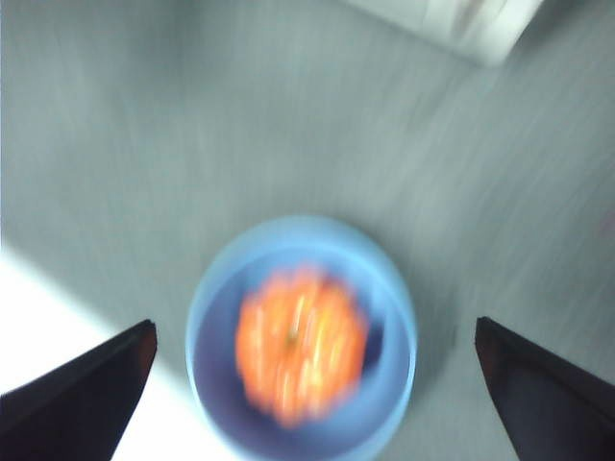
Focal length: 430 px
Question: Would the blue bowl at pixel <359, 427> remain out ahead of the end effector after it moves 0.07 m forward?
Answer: Yes

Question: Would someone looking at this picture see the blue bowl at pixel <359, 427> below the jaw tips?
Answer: Yes.

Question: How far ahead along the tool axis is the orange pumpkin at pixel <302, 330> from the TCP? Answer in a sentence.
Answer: Looking down the gripper's axis, the fingertips are behind the orange pumpkin at pixel <302, 330> by 11.1 cm.

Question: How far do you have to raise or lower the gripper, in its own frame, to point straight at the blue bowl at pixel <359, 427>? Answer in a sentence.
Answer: The TCP, moving up or down in gripper coordinates to center on the blue bowl at pixel <359, 427>, needs to go 13.5 cm down.

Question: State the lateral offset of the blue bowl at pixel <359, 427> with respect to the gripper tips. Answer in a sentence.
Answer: Relative to the jaws, the side-to-side position of the blue bowl at pixel <359, 427> is 2.6 cm to the right.

